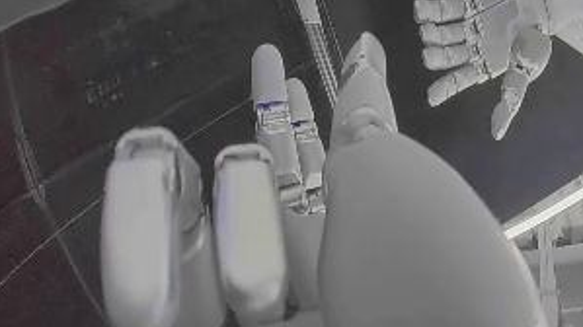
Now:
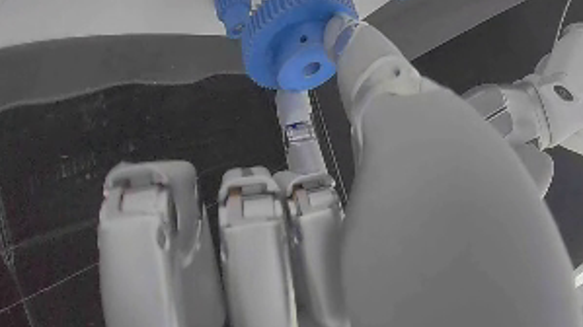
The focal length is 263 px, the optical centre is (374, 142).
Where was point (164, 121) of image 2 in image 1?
[184, 34]
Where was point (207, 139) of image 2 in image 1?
[226, 47]
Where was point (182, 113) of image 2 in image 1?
[200, 25]
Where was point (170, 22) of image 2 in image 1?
out of view
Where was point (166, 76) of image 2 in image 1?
out of view
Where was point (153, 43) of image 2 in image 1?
out of view
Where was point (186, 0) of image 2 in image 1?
out of view
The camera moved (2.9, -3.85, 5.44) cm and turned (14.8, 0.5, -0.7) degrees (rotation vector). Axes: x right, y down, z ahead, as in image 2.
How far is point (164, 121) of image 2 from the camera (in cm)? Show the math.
In image 1: (184, 34)
Lens distortion: too large to triangulate
Depth by eye ~ 52.2 cm
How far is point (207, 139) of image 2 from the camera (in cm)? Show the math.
In image 1: (226, 47)
Lens distortion: too large to triangulate
Depth by eye ~ 62.3 cm
